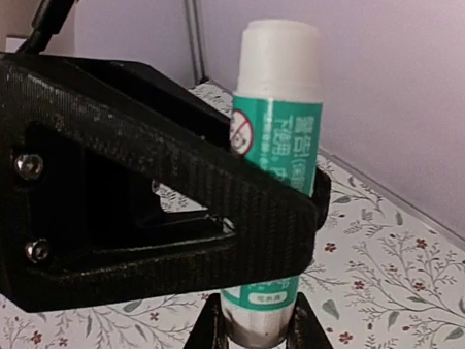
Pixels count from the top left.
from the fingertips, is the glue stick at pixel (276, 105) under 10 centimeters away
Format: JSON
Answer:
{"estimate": true}
